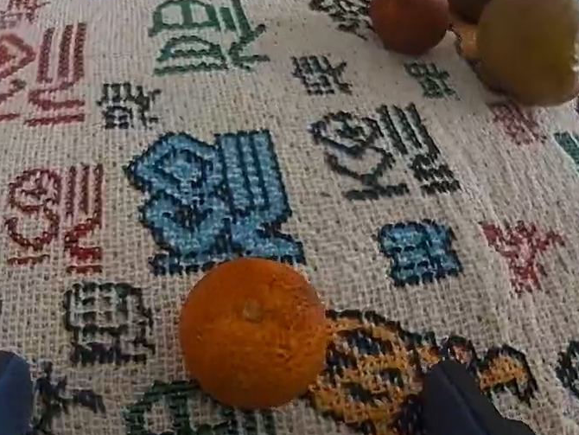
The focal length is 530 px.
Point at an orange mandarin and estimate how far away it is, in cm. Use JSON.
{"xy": [254, 334], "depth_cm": 10.2}
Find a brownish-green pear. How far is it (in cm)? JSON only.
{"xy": [532, 41], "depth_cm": 15.7}
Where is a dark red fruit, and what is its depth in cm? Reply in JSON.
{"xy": [410, 13], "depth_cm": 18.0}
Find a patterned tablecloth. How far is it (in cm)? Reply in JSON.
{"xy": [195, 95], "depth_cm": 17.6}
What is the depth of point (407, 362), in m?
0.12
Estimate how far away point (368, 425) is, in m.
0.11
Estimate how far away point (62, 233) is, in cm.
14.1
